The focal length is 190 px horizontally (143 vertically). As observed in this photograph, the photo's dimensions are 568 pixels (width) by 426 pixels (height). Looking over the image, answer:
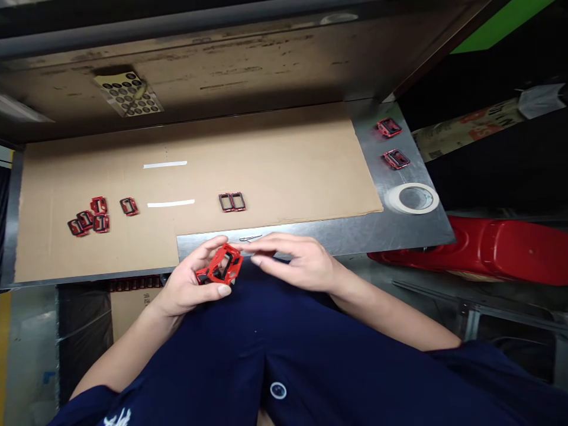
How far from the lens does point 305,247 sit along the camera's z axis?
0.766 feet

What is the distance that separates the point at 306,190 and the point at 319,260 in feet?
1.13

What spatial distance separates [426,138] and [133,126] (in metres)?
1.54

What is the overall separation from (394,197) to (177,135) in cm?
64.1

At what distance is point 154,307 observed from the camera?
0.20 metres

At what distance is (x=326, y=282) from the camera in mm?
241

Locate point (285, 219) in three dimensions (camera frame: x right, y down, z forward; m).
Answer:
(-0.002, 0.023, 0.517)

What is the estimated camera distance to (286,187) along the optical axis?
52.9 centimetres

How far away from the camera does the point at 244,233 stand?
48.0 cm

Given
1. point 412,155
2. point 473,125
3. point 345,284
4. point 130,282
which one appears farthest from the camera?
point 473,125

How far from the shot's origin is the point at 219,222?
0.48 metres

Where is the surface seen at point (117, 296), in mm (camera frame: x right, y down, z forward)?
(-725, 497, 668)

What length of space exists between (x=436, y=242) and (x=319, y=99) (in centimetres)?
59.3

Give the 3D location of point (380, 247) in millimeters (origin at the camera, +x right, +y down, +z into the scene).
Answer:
(229, 116, 570)

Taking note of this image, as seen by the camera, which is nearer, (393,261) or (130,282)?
(130,282)

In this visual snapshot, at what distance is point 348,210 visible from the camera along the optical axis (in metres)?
0.56

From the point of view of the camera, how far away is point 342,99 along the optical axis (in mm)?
595

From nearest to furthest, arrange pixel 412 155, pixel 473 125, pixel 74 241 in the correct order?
pixel 74 241, pixel 412 155, pixel 473 125

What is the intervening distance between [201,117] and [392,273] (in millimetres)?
1596

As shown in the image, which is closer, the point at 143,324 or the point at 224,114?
the point at 143,324

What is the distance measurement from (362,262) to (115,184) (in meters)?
1.53

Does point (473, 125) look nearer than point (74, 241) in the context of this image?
No

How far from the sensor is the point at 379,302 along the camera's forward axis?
27.6cm
